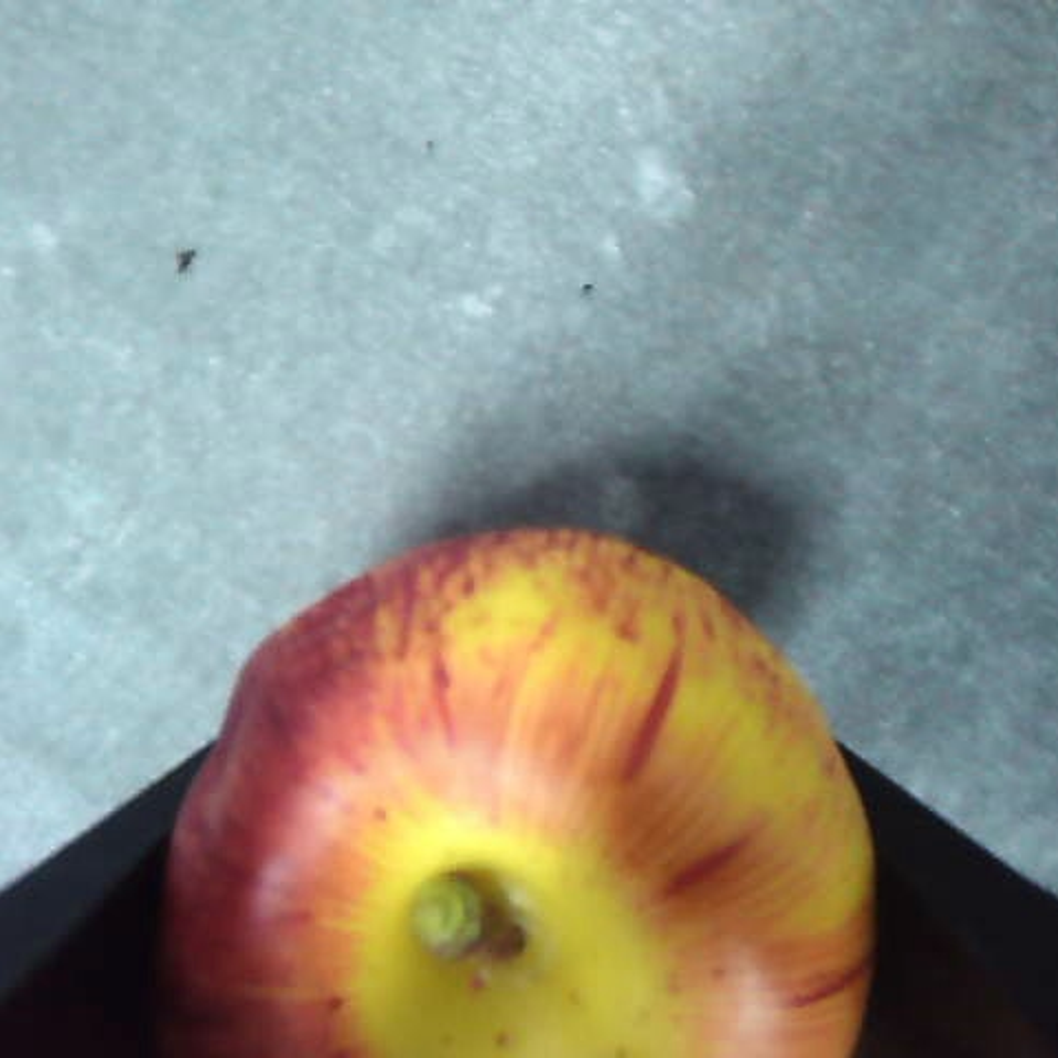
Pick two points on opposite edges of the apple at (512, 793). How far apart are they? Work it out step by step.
Physical size ≈ 5.7 cm
Edges: (188, 793), (856, 793)
Size in the image = 856 − 188 = 668 px
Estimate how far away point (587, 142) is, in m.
0.137
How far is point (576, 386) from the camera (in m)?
0.139
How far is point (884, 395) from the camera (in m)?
0.136
